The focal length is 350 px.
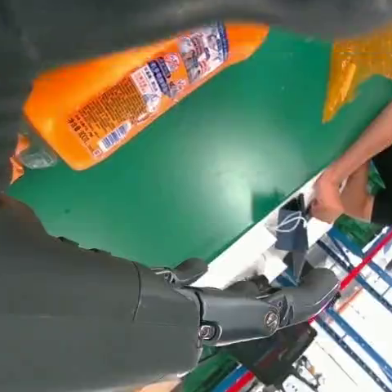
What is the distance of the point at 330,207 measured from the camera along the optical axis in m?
0.94

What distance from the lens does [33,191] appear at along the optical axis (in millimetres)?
410

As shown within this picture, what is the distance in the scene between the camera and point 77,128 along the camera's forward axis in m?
0.29

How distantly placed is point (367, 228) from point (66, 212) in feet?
9.40

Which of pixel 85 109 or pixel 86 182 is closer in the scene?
pixel 85 109

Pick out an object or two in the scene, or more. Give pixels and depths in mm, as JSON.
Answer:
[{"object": "bottle", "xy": [124, 82], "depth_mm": 293}]

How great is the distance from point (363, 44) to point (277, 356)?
2001 millimetres

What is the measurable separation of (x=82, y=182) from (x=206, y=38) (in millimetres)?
227

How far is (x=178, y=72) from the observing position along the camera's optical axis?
0.32 m

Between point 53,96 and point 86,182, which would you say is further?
point 86,182

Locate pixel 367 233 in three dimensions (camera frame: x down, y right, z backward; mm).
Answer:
(316, 1452, -2815)

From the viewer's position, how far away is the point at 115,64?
285mm

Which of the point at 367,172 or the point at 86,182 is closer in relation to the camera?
the point at 86,182

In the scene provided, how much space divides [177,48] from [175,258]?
47.6 centimetres

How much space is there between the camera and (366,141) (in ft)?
2.86

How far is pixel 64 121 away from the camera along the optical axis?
0.28 metres

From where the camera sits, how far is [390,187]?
1096 millimetres

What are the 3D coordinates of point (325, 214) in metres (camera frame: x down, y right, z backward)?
(0.056, 0.376, -0.980)
